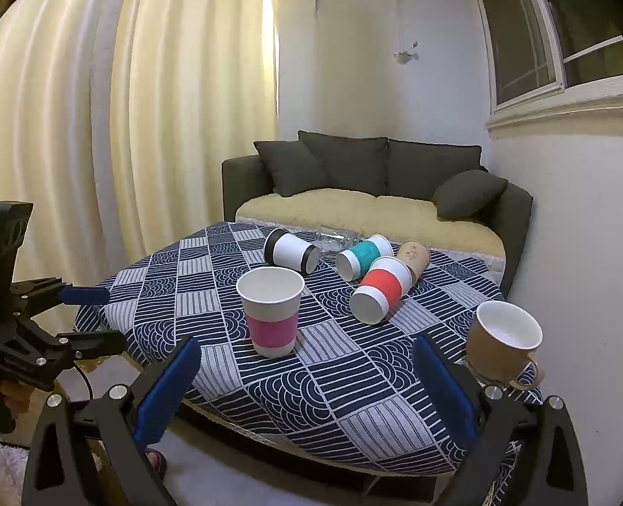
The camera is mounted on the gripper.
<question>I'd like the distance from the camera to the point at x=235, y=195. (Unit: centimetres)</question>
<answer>115.0</answer>
